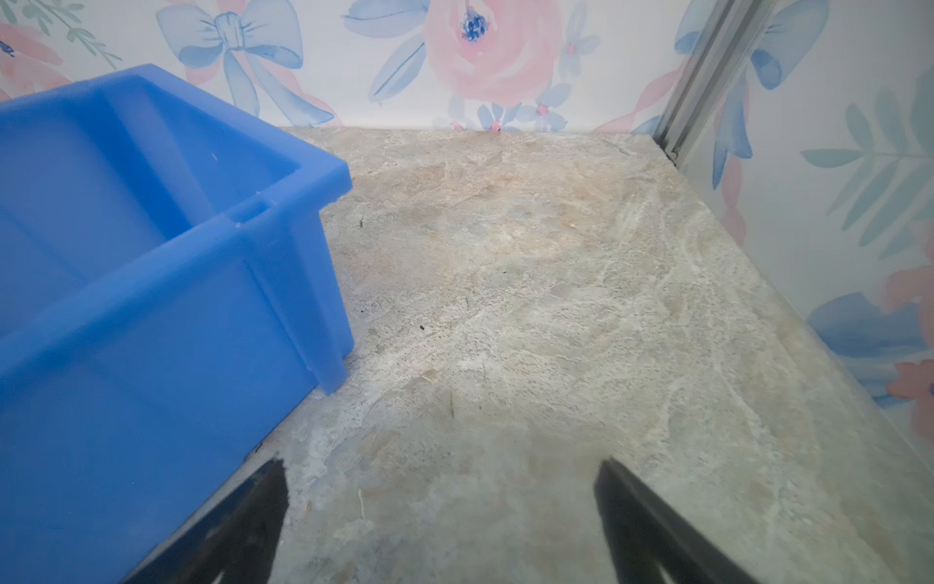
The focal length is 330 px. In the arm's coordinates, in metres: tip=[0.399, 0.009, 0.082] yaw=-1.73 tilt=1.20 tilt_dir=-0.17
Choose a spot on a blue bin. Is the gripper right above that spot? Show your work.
Blue bin: at (228, 293)
Where the gripper would land: (438, 524)
Offset right in the image ≈ -0.067 m
Offset up in the image ≈ 0.045 m
Image right, in the arm's axes = (cos(yaw), sin(yaw)) = (cos(-1.73), sin(-1.73)) = (-0.159, -0.987)
Image up, in the arm's axes = (-sin(yaw), cos(yaw)) = (0.987, -0.159)
Move = offset right * image right + offset up * image up = -0.067 * (-0.159, -0.987) + 0.045 * (0.987, -0.159) = (0.055, 0.059) m
Target = tip + move = (0.399, 0.009) + (0.055, 0.059) = (0.454, 0.068) m
Distance to move = sqrt(0.055^2 + 0.059^2) = 0.081 m
Lined up (within 0.02 m)? 0.081 >= 0.02, so no
